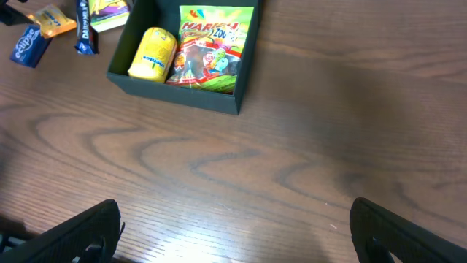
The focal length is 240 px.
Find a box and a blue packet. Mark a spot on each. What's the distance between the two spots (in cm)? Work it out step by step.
Box: at (155, 13), depth ≈ 43.5 cm
Blue packet: at (31, 46), depth ≈ 43.6 cm
Gap in the image plane ≈ 23.8 cm
Depth gap = 43.6 - 43.5 = 0.1 cm
Straight-line distance = sqrt(gap in the image plane^2 + depth gap^2) = sqrt(23.8^2 + 0.1^2) = 23.8 cm
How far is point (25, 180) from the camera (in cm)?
39.3
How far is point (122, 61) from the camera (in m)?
0.374
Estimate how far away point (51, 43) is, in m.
0.462
